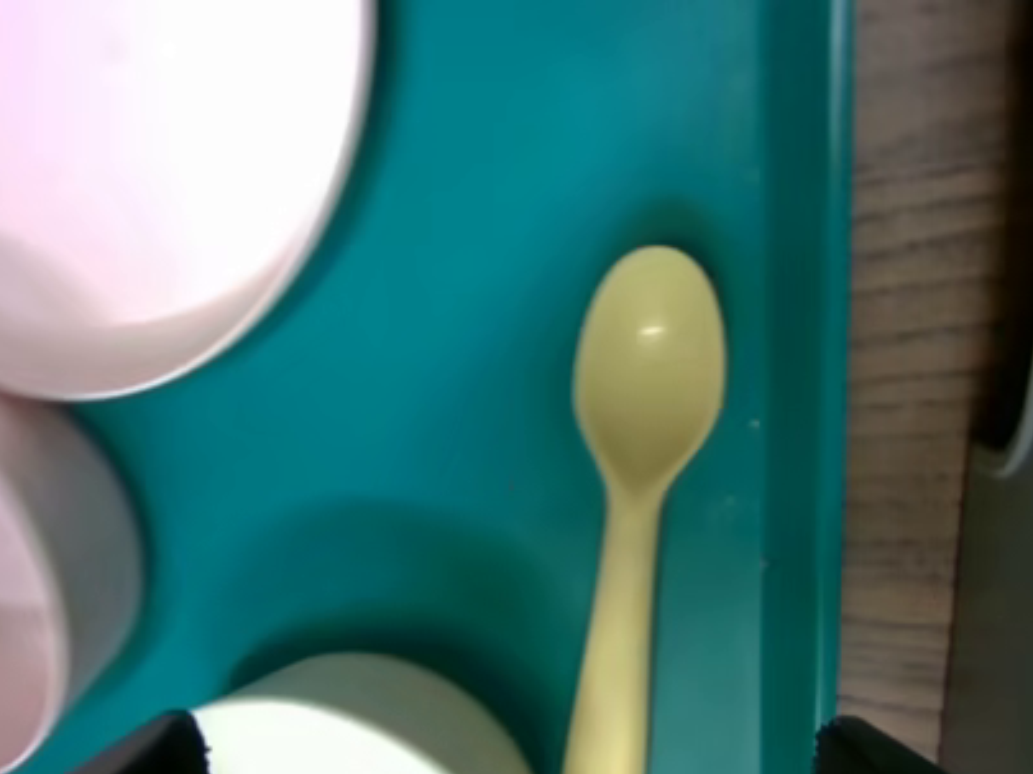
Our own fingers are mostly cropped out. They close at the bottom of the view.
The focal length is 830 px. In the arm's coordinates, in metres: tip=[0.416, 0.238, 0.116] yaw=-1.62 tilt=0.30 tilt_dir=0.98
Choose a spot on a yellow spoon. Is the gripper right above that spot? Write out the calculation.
Yellow spoon: pixel (653, 330)
Where the gripper would land: (624, 482)
Offset right in the image: about 0.004 m
Offset up in the image: about 0.035 m
Image right, in the arm's axes = (cos(yaw), sin(yaw)) = (cos(-1.62), sin(-1.62)) = (-0.049, -0.999)
Image up, in the arm's axes = (-sin(yaw), cos(yaw)) = (0.999, -0.049)
Move = offset right * image right + offset up * image up = 0.004 * (-0.049, -0.999) + 0.035 * (0.999, -0.049) = (0.035, -0.006) m
New position = tip + move = (0.416, 0.238) + (0.035, -0.006) = (0.451, 0.232) m
Distance to move = sqrt(0.035^2 + (-0.006)^2) = 0.036 m
Lined up (within 0.02 m)? 0.036 >= 0.02, so no
